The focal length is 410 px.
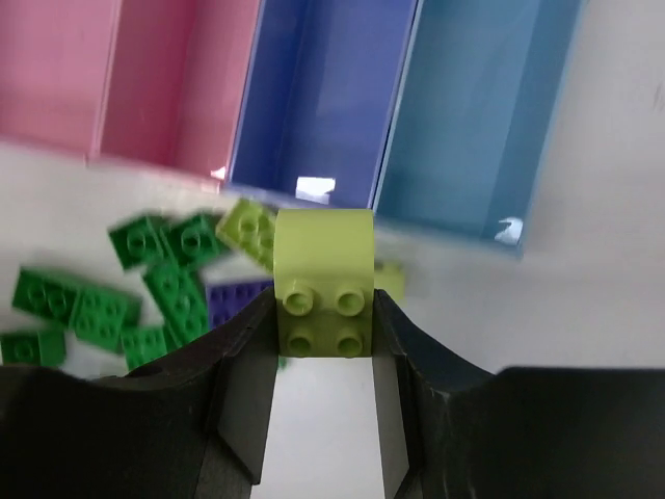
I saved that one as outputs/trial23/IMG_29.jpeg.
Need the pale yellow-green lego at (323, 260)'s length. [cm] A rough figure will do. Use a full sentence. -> The real-world length of the pale yellow-green lego at (323, 260) comes to approximately 5 cm.
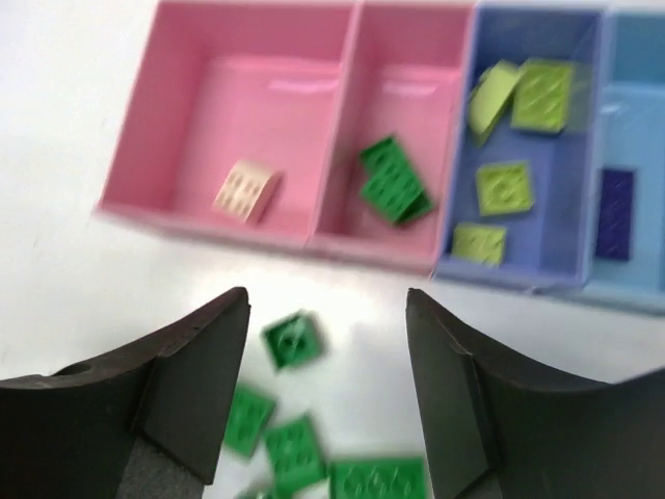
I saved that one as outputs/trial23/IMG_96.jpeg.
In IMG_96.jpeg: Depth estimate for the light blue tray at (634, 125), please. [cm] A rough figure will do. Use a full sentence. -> The camera depth at the light blue tray at (634, 125) is 28 cm.
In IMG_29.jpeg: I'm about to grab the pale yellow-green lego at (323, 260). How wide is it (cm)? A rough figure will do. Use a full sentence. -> In reality, the pale yellow-green lego at (323, 260) is 3 cm wide.
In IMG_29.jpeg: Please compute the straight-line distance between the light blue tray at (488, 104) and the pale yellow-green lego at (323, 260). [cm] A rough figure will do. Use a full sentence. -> The light blue tray at (488, 104) and the pale yellow-green lego at (323, 260) are 18 cm apart.
